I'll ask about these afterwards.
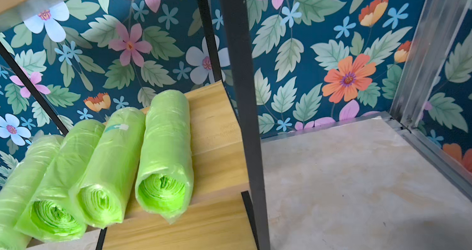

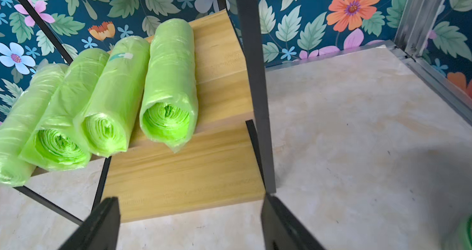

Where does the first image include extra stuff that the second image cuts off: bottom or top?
top
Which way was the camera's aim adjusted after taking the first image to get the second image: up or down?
down
